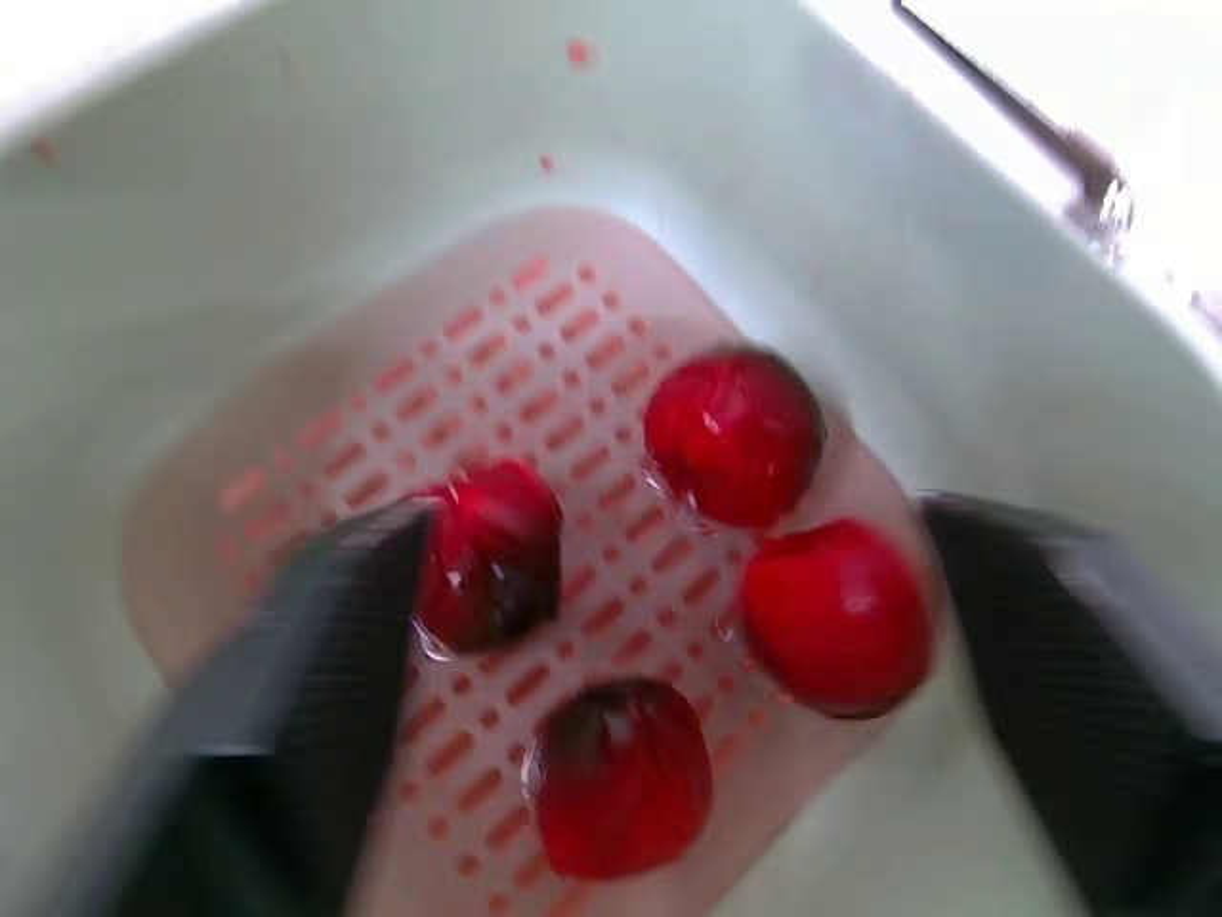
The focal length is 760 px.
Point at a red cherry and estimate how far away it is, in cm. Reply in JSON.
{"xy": [621, 772], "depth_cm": 11.0}
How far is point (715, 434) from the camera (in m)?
0.125
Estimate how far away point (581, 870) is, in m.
0.110
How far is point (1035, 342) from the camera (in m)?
0.095
